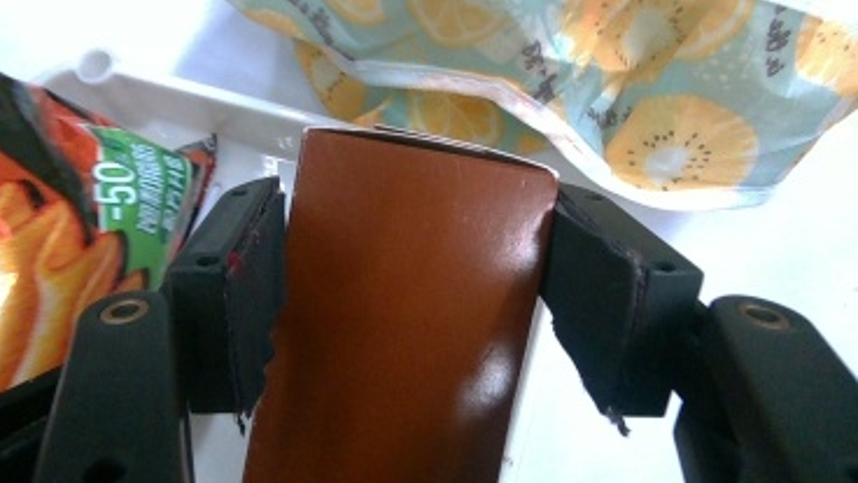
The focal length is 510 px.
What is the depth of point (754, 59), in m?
0.129
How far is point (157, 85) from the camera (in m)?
0.190
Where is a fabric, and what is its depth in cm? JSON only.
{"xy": [642, 45], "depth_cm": 14.4}
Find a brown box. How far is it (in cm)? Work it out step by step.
Location: (423, 211)
Edges: (286, 301), (525, 343)
Span in pixels = √((525 − 286)² + (343 − 301)²) = 243 px
Real span ≈ 4.3 cm
Depth = focal length × real span ÷ span in pixels = 510 × 4.3 ÷ 243 = 9.0 cm
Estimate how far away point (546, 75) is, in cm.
13.4
